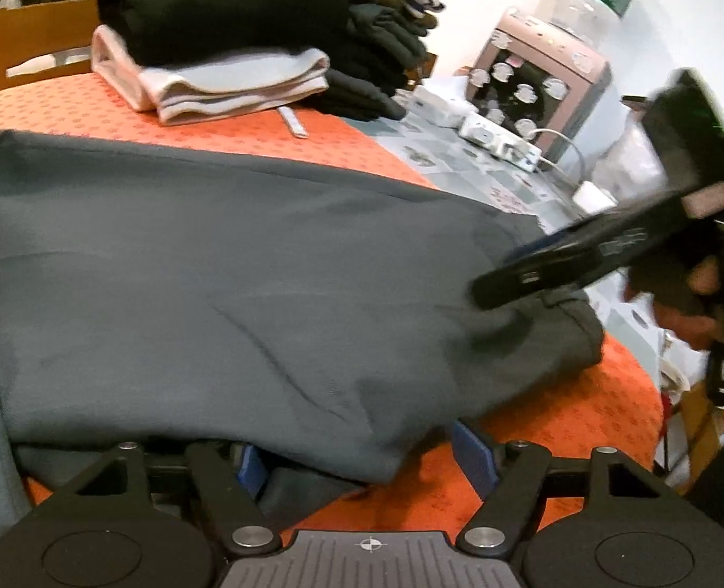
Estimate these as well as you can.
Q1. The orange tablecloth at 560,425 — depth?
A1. 24.4 cm

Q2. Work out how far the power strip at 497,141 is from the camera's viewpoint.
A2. 72.7 cm

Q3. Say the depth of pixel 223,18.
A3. 33.4 cm

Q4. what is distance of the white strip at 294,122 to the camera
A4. 44.4 cm

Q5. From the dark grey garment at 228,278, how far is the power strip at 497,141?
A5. 69.7 cm

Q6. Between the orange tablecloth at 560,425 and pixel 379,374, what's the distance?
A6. 15.8 cm

